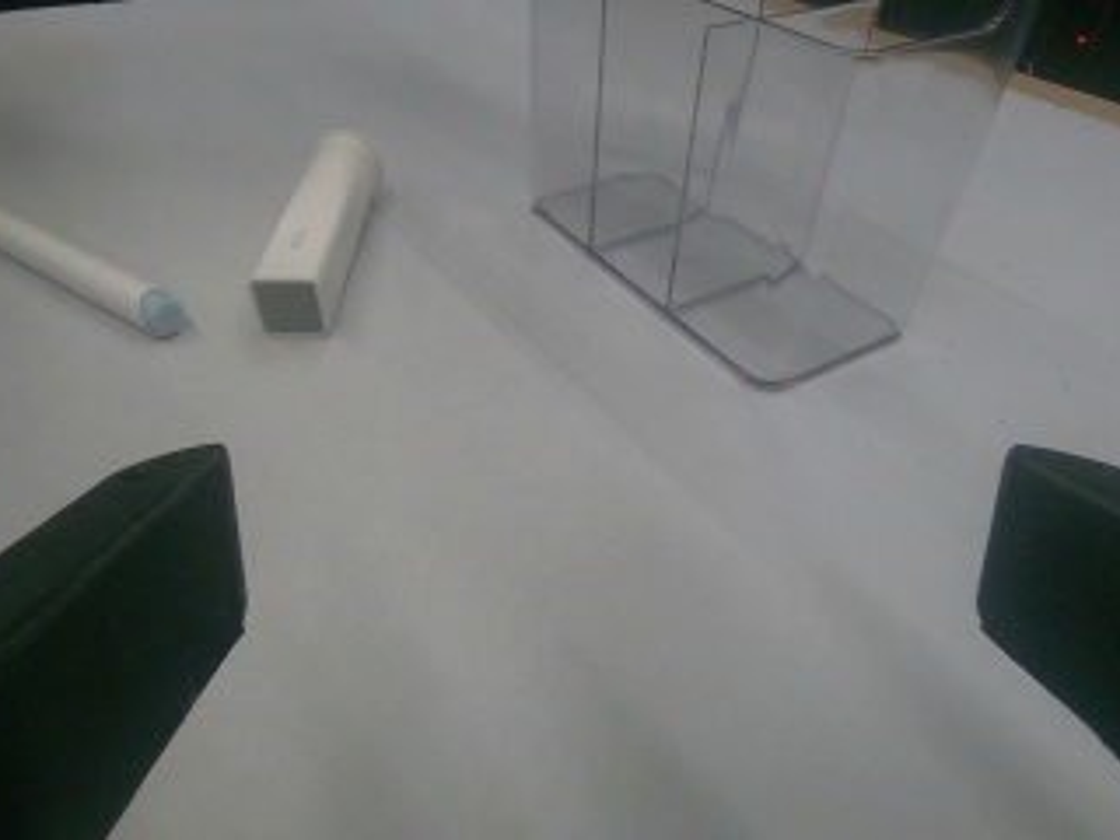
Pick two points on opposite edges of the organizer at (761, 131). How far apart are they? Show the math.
Physical size ≈ 13.4 cm
Edge pixels: (537, 194), (957, 194)
Apparent size = 957 - 537 = 420 px
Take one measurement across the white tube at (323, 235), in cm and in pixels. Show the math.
Physical size ≈ 2.3 cm
Edge pixels: (280, 221), (356, 247)
Apparent size = √((356 - 280)² + (247 - 221)²) = 80 px
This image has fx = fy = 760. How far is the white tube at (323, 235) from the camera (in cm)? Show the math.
Depth = focal length · physical size / apparent size = 760 · 2.3 / 80 = 21.8 cm
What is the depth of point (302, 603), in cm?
15.2
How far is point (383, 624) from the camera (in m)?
0.15
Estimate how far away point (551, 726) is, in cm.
13.4
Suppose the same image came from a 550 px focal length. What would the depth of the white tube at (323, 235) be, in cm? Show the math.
Depth = focal length · physical size / apparent size = 550 · 2.3 / 80 = 15.8 cm
